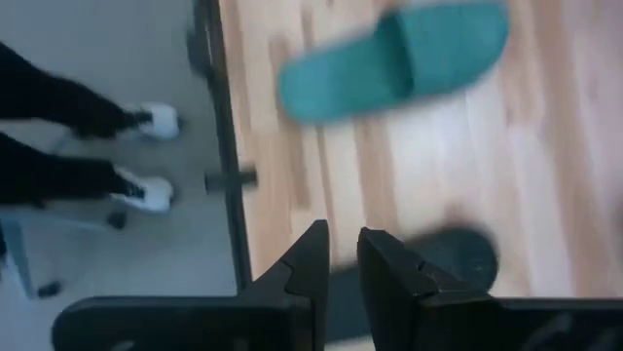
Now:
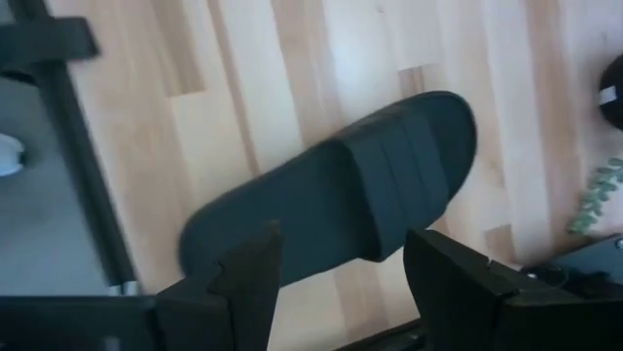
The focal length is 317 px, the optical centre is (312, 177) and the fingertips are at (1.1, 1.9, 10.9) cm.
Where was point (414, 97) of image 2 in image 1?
[448, 230]
